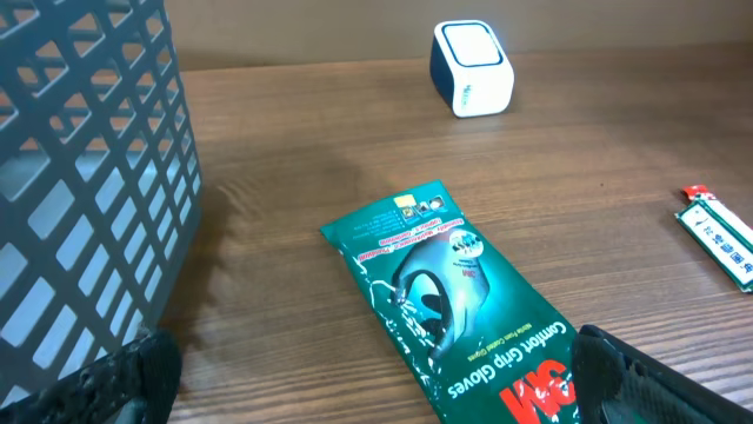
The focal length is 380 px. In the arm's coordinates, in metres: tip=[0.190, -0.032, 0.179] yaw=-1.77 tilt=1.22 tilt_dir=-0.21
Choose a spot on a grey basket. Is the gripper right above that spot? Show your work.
Grey basket: pixel (100, 172)
Spot straight below the gripper: below the image
Offset right in the image ≈ -0.140 m
Offset up in the image ≈ 0.106 m
Image right, in the arm's axes = (cos(yaw), sin(yaw)) = (cos(-1.77), sin(-1.77)) = (-0.198, -0.980)
Image up, in the arm's axes = (-sin(yaw), cos(yaw)) = (0.980, -0.198)
Move = offset right × image right + offset up × image up = -0.140 × (-0.198, -0.980) + 0.106 × (0.980, -0.198) = (0.132, 0.116) m
New position = tip + move = (0.190, -0.032) + (0.132, 0.116) = (0.322, 0.084) m
Length of the move = √(0.132² + 0.116²) = 0.176 m
Lined up (within 0.02 m)? 0.176 ≥ 0.02, so no
